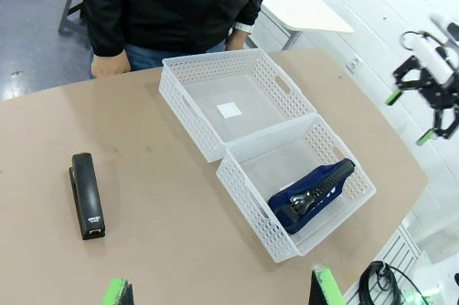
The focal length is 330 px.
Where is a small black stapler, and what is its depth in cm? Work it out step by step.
Position in the image: (82, 174)
Edges: (78, 153), (94, 238)
Size in pixels = sqrt((94 - 78)^2 + (238 - 153)^2) = 86 px
Real size: about 11.9 cm
Depth = focal length * real size / size in pixels = 330 * 11.9 / 86 = 45.7 cm
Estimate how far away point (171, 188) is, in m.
0.535
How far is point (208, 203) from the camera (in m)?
0.548
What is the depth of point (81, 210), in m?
0.416
